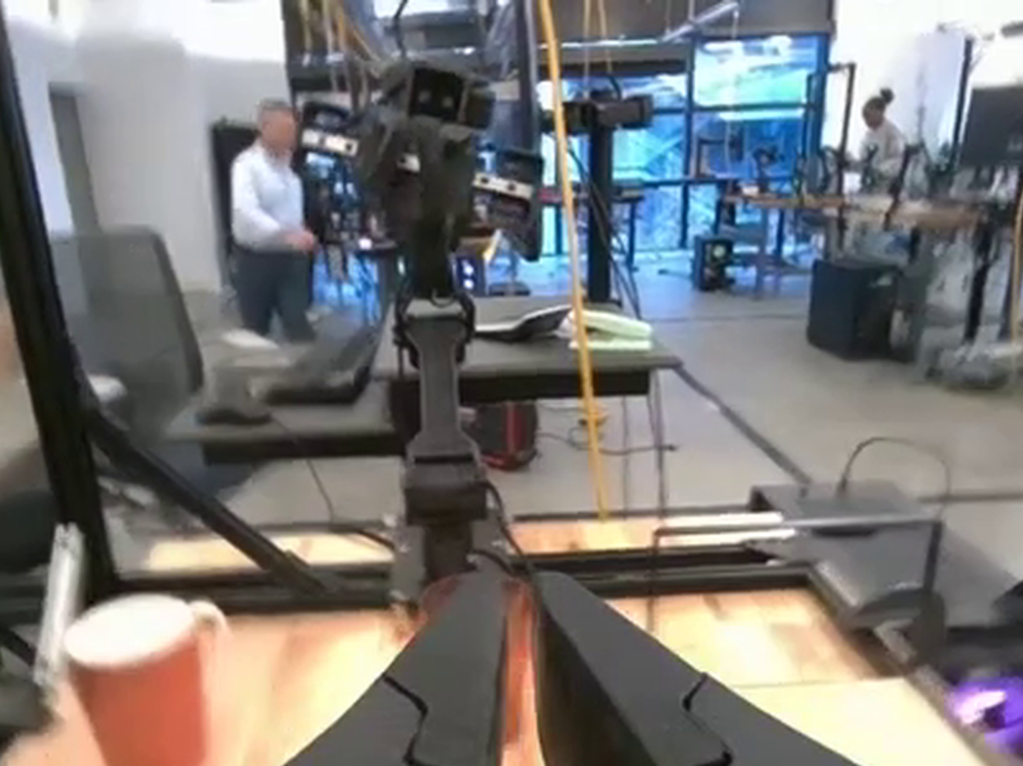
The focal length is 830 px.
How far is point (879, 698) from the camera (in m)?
0.60
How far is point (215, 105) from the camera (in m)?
5.01
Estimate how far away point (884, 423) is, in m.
3.85
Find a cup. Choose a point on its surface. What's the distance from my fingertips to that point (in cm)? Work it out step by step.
Where the fingertips would meet: pixel (529, 607), depth ≈ 10.9 cm
Cup: pixel (141, 645), depth ≈ 59.1 cm
Ahead = object depth − fingertip depth = 59.1 − 10.9 = 48.2 cm
Right of the fingertips ≈ -23.0 cm
Down from the fingertips ≈ 10.9 cm
Distance = √(ahead² + right² + down²) = √(48.2² + (-23.0)² + 10.9²) = 54.5 cm
